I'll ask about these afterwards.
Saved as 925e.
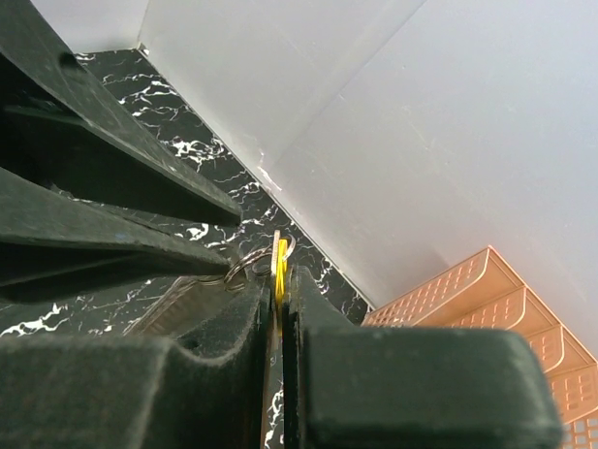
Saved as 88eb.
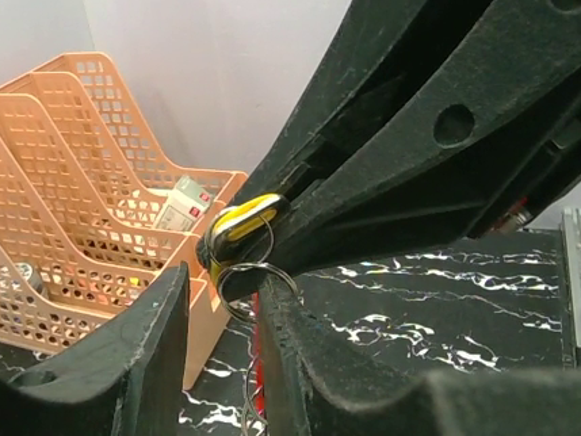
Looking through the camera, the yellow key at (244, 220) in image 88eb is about 13.5 cm away.
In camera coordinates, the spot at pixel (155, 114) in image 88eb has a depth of 91.3 cm.
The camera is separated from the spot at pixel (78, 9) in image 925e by 65.3 cm.
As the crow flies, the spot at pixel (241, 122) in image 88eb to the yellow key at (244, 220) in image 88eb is 75.0 cm.
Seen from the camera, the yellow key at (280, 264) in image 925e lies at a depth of 11.8 cm.
